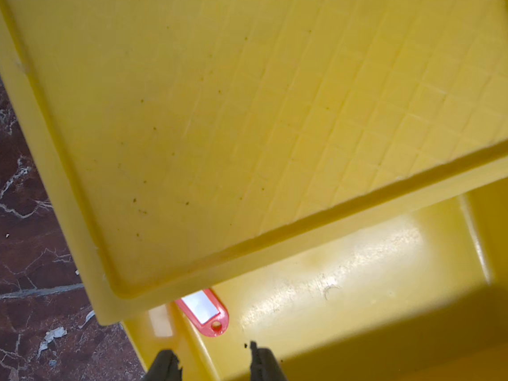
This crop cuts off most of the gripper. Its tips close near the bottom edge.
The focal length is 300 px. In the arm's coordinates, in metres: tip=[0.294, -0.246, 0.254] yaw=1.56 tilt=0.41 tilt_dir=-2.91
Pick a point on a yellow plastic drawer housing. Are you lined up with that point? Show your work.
Yellow plastic drawer housing: at (261, 88)
Where the gripper would land: (220, 326)
Offset right in the image ≈ 0.015 m
Offset up in the image ≈ 0.085 m
Image right, in the arm's axes = (cos(yaw), sin(yaw)) = (cos(1.56), sin(1.56)) = (0.011, 1.000)
Image up, in the arm's axes = (-sin(yaw), cos(yaw)) = (-1.000, 0.011)
Move = offset right * image right + offset up * image up = 0.015 * (0.011, 1.000) + 0.085 * (-1.000, 0.011) = (-0.085, 0.016) m
Target = tip + move = (0.294, -0.246) + (-0.085, 0.016) = (0.209, -0.230) m
Length of the move = sqrt((-0.085)^2 + 0.016^2) = 0.086 m
Lined up (within 0.02 m)? 0.086 >= 0.02, so no
